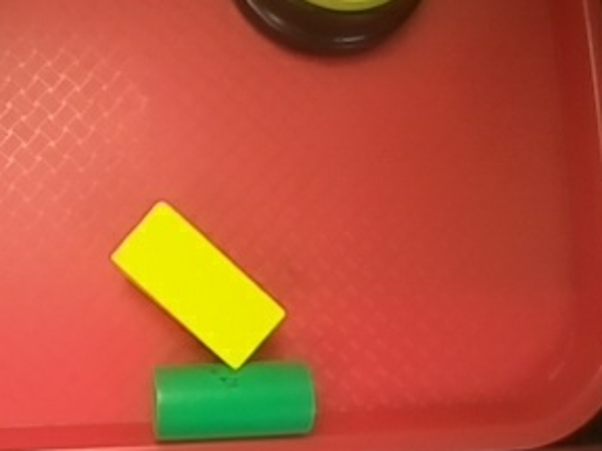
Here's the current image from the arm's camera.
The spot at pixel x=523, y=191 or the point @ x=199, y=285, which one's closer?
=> The point @ x=199, y=285
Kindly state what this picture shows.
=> The picture shows a yellow rectangular block and a green cylinder on a red tray, with part of a dark, rounded object at the top edge.
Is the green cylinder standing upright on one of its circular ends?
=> No, it is lying on its side.
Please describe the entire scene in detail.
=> A red tray with a textured surface and a raised, rounded rim fills most of the view. A yellow rectangular block lies diagonally on it, with one corner next to a green cylinder lying on its side near the bottom edge. At the top, a rounded dark object with a yellow-green part is only partly visible.
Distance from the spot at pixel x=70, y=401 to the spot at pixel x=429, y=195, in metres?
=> 0.174 m
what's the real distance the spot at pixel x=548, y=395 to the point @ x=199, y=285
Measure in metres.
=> 0.158 m
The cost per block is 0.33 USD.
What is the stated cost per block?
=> The stated cost per block is 0.33 USD.
